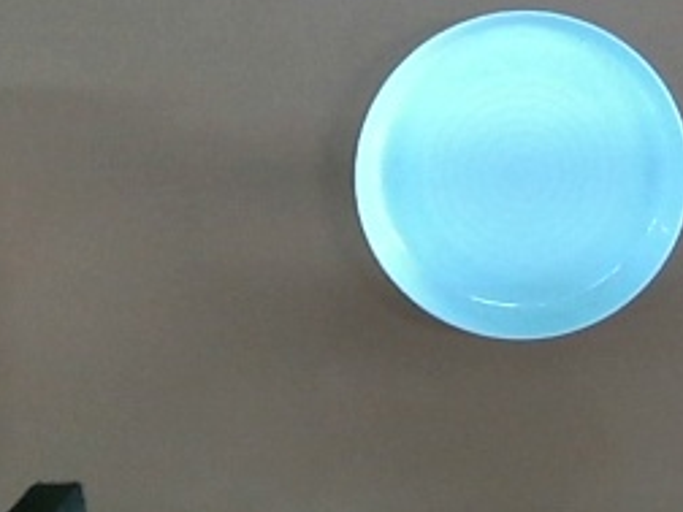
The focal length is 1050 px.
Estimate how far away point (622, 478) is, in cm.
62.4
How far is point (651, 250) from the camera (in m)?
0.589
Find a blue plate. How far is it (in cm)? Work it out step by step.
Pixel: (524, 144)
Endpoints: (523, 12), (523, 337)
Span in the image = 337 − 12 = 325 px
Actual span ≈ 18.3 cm
Depth = focal length × actual span ÷ span in the image = 1050 × 18.3 ÷ 325 = 59.1 cm
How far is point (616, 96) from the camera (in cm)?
58.3
